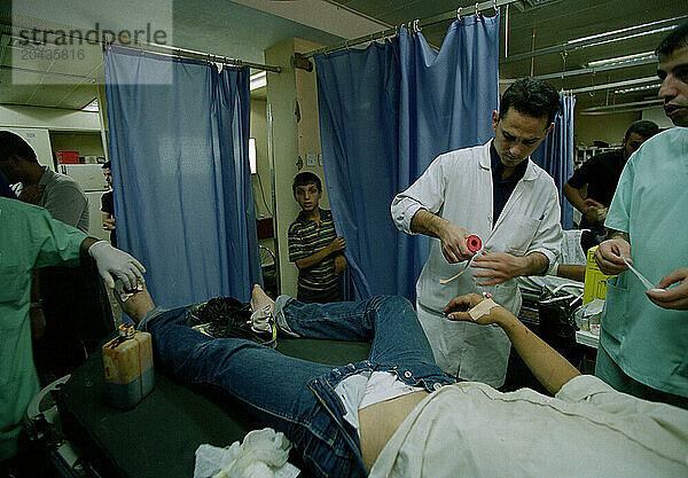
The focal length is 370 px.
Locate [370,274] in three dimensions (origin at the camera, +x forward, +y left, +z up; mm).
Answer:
(2275, -167, -220)

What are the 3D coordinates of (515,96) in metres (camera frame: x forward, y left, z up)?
(1.22, -0.57, 0.47)

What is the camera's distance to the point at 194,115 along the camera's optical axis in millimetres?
2254

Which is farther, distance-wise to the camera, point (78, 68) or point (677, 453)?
point (78, 68)

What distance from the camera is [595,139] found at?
264 inches

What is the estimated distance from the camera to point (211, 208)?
7.80 ft

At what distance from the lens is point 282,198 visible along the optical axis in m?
2.95

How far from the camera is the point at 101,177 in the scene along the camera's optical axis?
17.4 feet

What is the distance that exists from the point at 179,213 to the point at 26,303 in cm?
117

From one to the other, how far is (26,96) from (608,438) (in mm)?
6731

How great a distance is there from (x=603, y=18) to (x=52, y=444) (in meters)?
4.22

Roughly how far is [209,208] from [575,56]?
4.14 meters

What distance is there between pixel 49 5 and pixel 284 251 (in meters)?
2.09

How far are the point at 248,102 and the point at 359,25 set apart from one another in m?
1.09

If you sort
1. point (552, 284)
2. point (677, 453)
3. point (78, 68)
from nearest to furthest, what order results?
point (677, 453)
point (552, 284)
point (78, 68)

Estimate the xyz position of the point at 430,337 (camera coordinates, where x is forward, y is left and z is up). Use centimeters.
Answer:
(153, -36, -41)

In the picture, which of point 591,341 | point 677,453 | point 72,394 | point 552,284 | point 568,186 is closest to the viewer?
point 677,453

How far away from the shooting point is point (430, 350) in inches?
48.1

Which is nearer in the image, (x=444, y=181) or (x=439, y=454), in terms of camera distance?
(x=439, y=454)

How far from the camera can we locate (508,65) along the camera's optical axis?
4156 mm

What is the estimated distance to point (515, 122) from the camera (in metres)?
1.23

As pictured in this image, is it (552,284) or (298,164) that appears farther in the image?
(298,164)

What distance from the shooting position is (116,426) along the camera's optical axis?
38.3 inches
